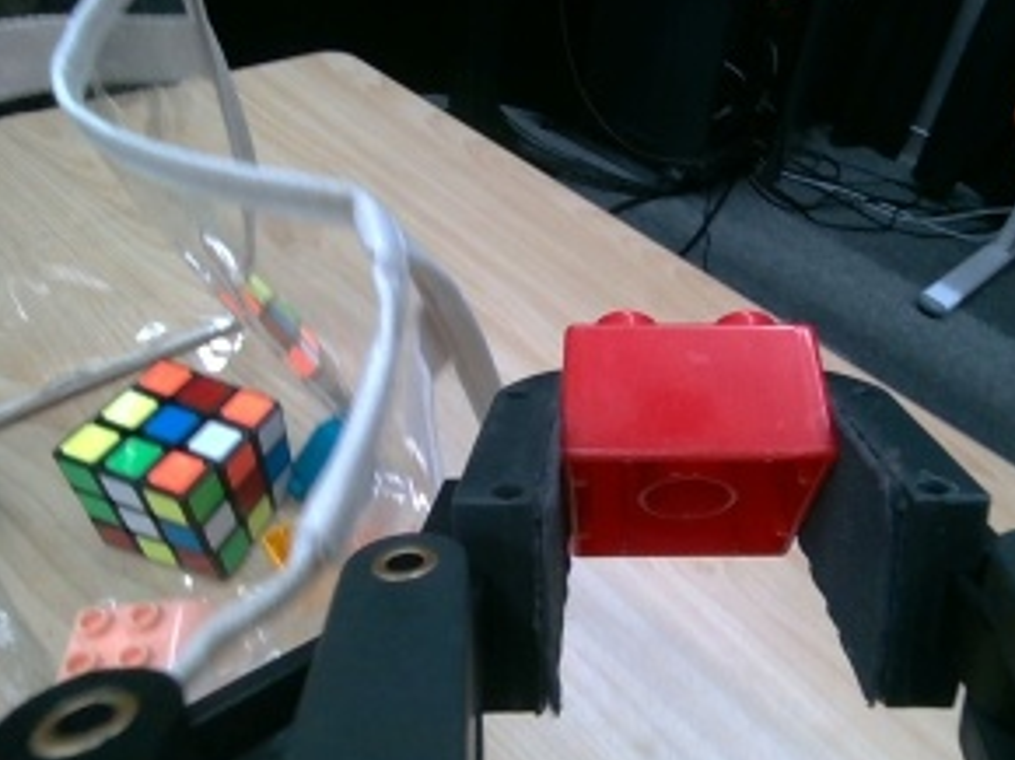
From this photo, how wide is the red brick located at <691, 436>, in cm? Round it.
The red brick located at <691, 436>: about 3 centimeters.
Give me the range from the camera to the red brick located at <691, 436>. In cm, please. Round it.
Roughly 9 centimeters from the viewpoint.
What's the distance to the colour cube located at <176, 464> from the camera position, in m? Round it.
It's about 0.28 meters away.
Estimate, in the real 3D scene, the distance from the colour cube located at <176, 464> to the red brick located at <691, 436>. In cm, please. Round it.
Roughly 26 centimeters in a straight line.
